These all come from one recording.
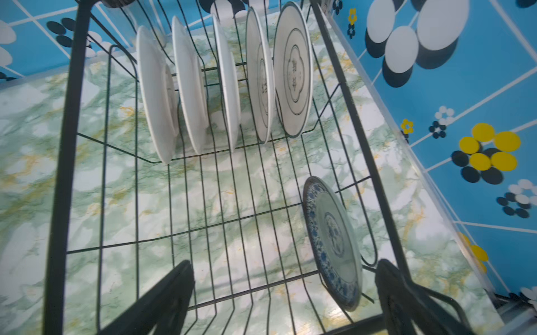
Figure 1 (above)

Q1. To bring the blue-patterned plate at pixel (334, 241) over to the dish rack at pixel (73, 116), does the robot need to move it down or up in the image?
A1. Up.

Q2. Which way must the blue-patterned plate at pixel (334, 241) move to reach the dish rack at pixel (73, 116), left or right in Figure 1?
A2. Left.

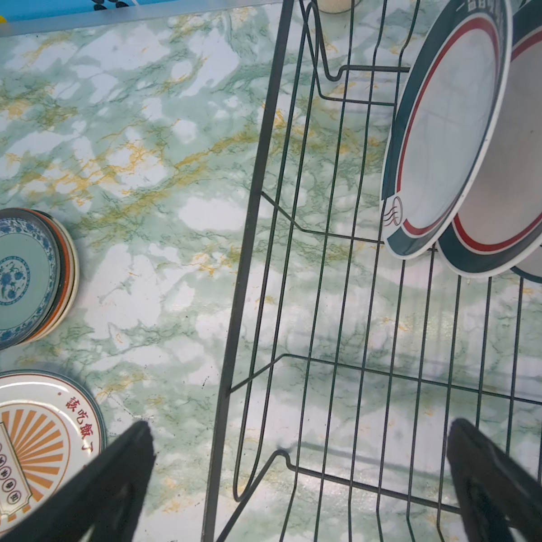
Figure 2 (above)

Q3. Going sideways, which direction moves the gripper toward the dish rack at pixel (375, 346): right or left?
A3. Right.

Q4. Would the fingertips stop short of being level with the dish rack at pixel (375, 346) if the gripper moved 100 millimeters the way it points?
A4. Yes.

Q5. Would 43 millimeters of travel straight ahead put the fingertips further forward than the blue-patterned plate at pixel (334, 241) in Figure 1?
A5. No.

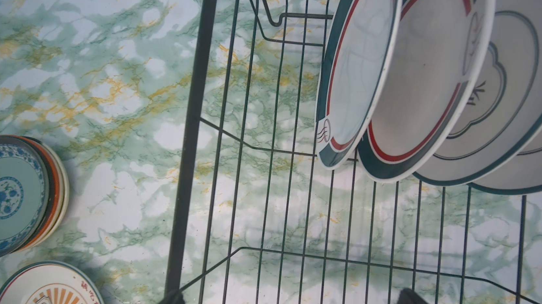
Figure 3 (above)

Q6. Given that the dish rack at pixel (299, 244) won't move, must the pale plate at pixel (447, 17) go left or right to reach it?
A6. Left.

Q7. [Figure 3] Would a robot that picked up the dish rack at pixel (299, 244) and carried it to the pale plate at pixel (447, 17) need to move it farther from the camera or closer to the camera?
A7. Closer.

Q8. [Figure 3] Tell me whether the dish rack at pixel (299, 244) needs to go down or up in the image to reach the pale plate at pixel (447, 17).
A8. Up.

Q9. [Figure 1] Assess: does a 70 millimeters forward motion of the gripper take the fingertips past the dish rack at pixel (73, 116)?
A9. No.

